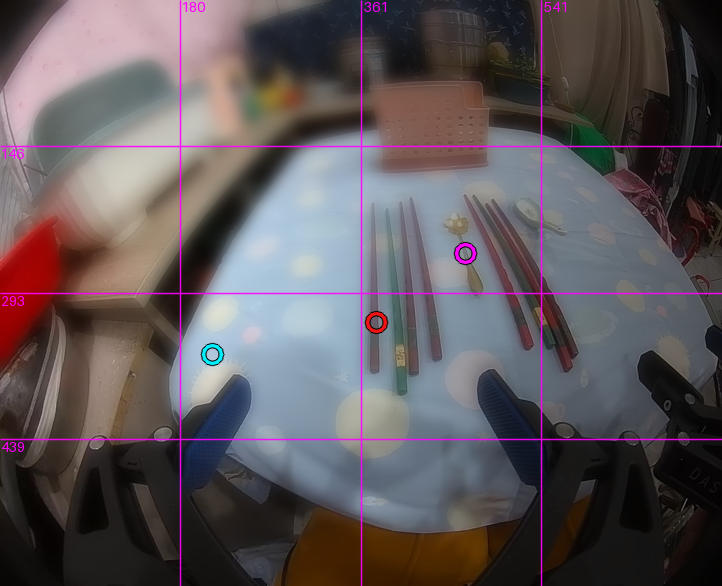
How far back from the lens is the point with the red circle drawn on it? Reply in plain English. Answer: The depth is 0.235m.
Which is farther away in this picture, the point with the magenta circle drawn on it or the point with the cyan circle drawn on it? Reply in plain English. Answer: The point with the magenta circle drawn on it is deeper.
